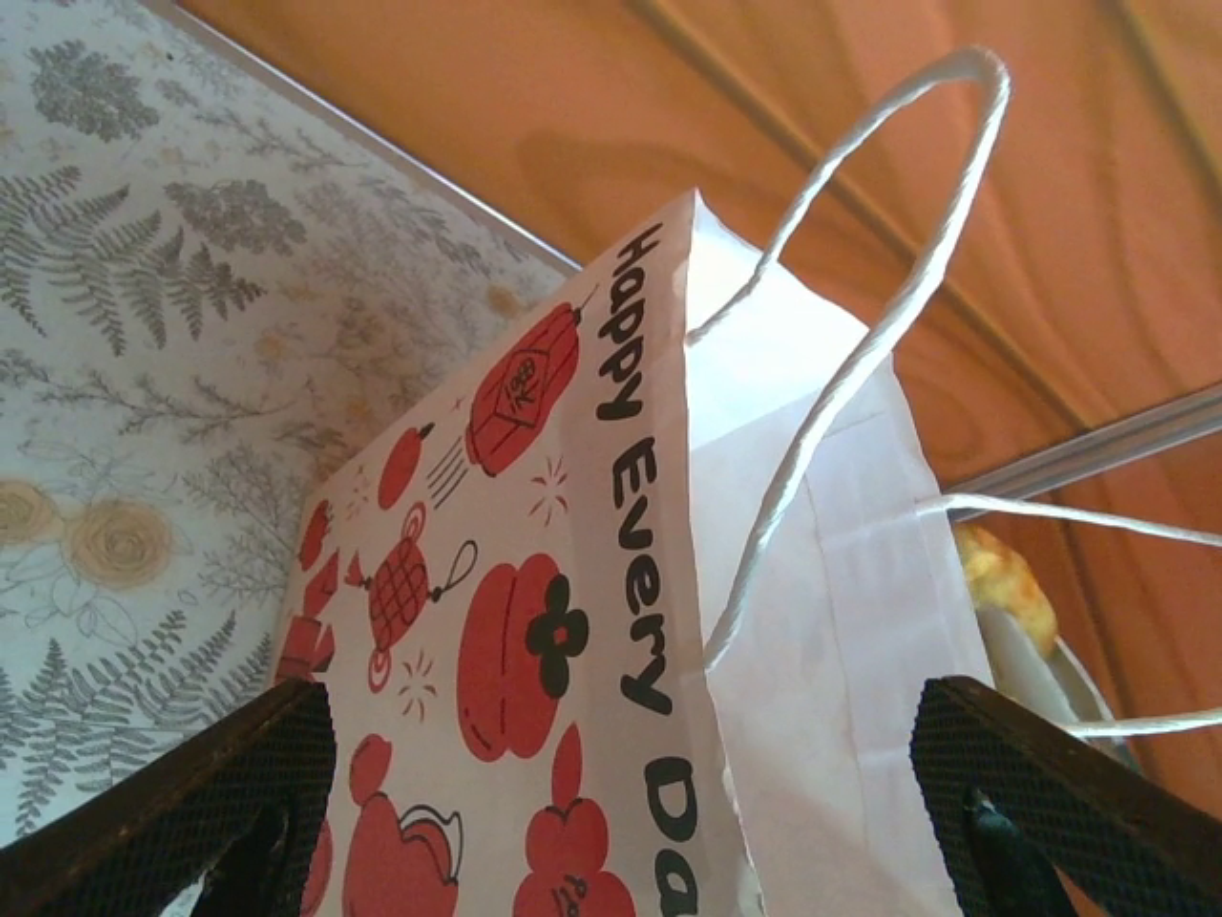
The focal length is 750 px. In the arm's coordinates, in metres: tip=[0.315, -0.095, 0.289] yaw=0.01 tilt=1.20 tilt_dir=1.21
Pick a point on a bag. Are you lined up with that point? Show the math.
Bag: pixel (510, 587)
Going straight down, the gripper lands at: (100, 866)
Gap right in the picture: about 0.041 m
Gap up in the picture: about 0.059 m
Picture right, in the arm's axes = (cos(yaw), sin(yaw)) = (cos(0.01), sin(0.01)) = (1.000, 0.010)
Picture up, in the arm's axes = (-sin(yaw), cos(yaw)) = (-0.010, 1.000)
Move = gap right * picture right + gap up * picture up = 0.041 * (1.000, 0.010) + 0.059 * (-0.010, 1.000) = (0.040, 0.059) m
Goal = tip + move = (0.315, -0.095) + (0.040, 0.059) = (0.355, -0.036) m
Length of the move = sqrt(0.040^2 + 0.059^2) = 0.071 m
Lined up (within 0.02 m)? 0.071 >= 0.02, so no
